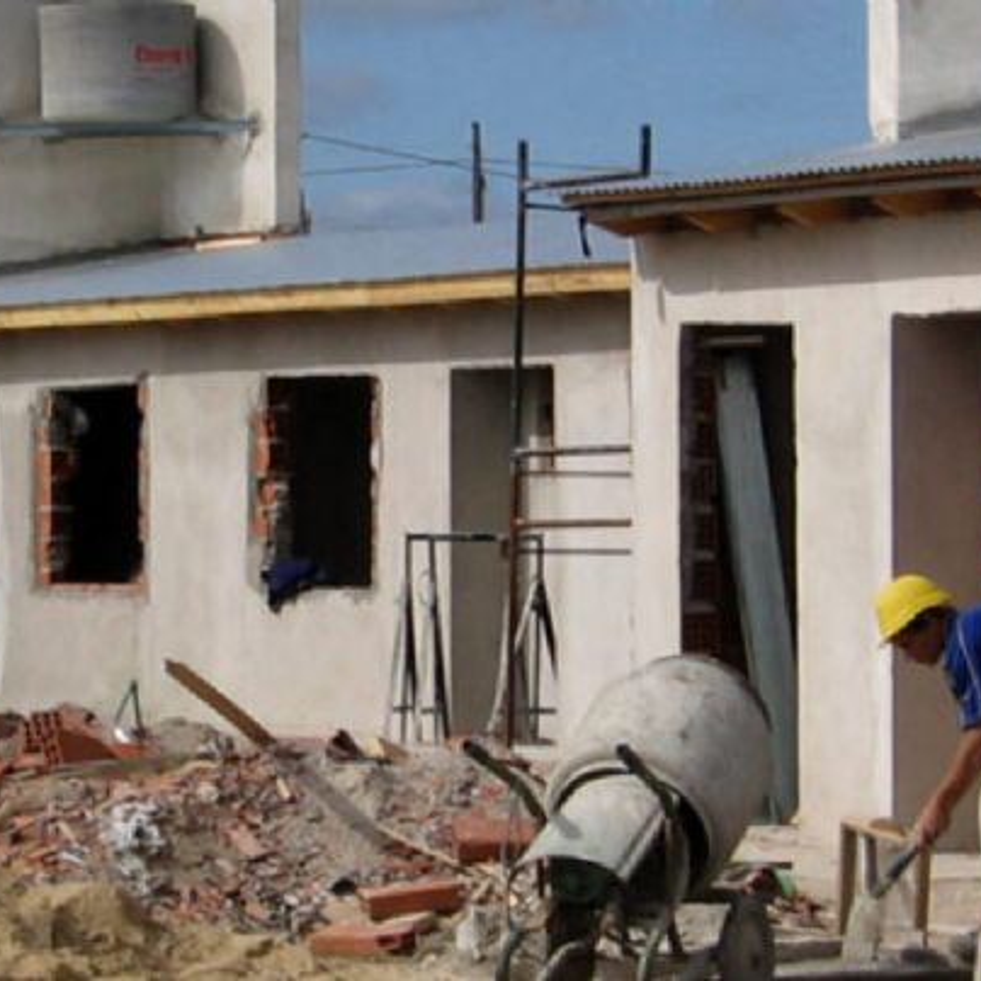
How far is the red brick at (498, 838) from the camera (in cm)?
1598.4
